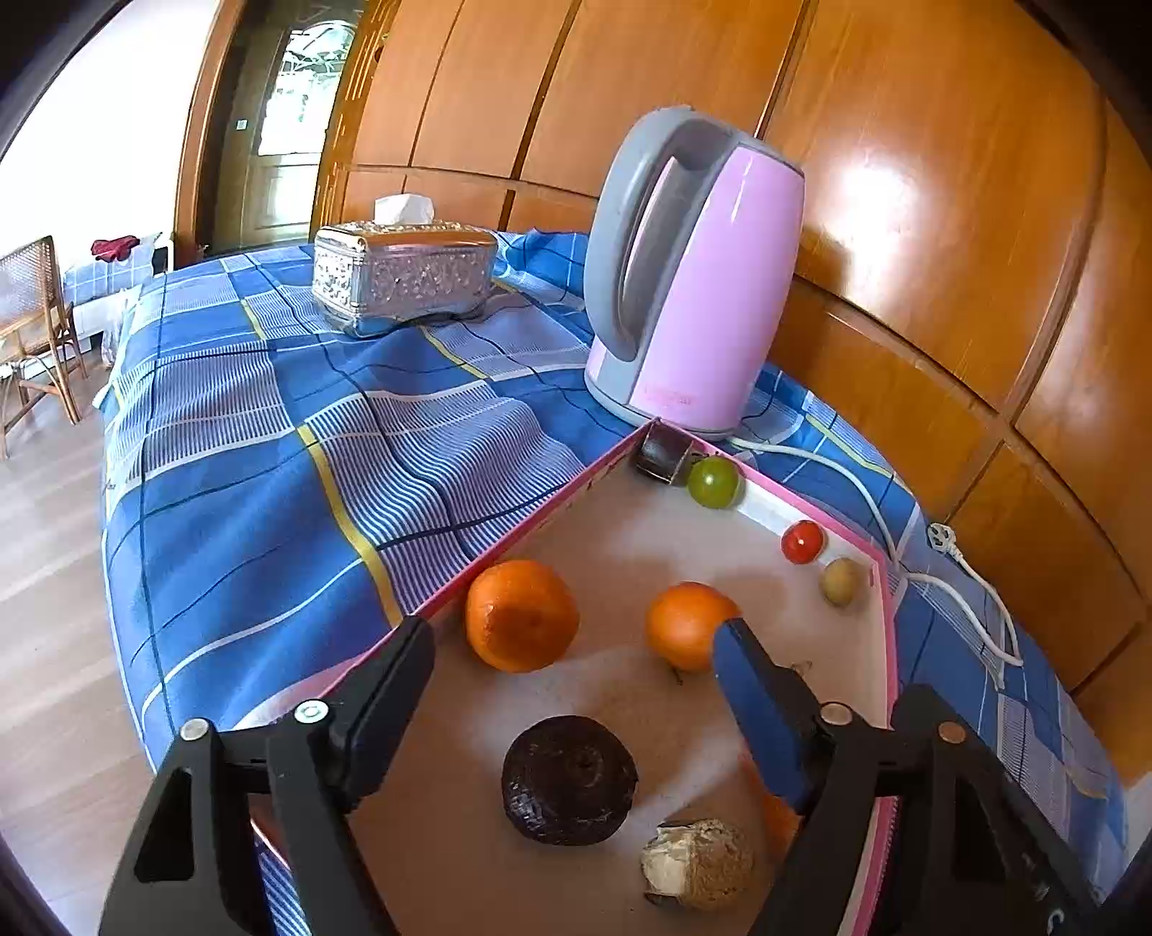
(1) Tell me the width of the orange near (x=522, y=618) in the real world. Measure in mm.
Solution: I'd estimate 37 mm.
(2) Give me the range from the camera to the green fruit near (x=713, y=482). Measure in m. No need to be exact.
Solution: It's about 0.26 m away.
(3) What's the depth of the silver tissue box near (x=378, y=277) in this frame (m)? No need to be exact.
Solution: I'd estimate 0.33 m.
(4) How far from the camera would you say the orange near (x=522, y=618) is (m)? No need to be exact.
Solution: About 0.14 m.
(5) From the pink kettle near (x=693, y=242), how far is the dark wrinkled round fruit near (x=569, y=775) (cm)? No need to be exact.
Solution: Around 30 cm, point to point.
